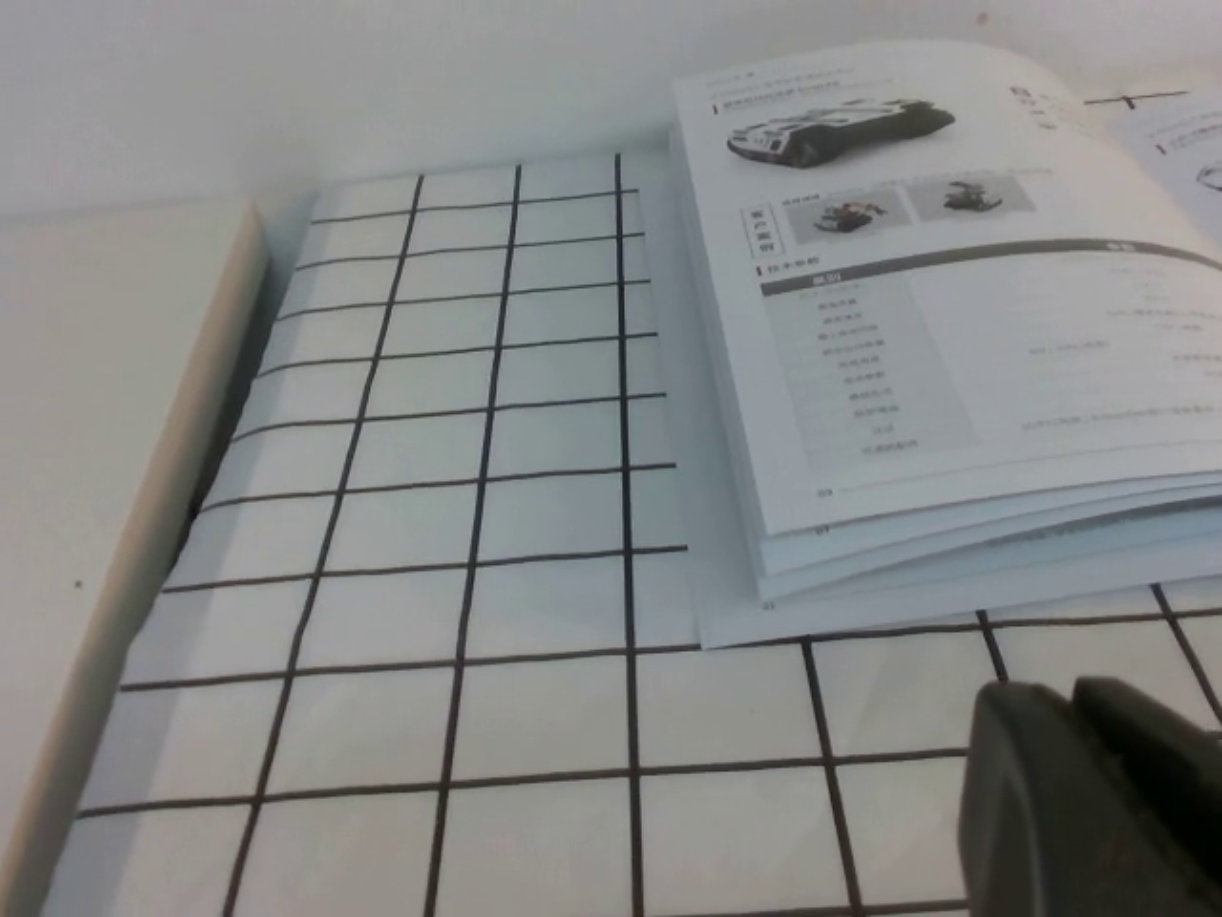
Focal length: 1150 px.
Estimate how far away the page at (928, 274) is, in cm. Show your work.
True size ≈ 17.5 cm
Endpoints: (710, 307), (1200, 234)
Size in the image = √((1200 − 710)² + (307 − 234)²) = 495 px
Depth = focal length × true size ÷ size in the image = 1150 × 17.5 ÷ 495 = 40.7 cm
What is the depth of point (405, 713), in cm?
31.3
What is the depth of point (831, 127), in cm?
47.4
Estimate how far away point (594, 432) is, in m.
0.398
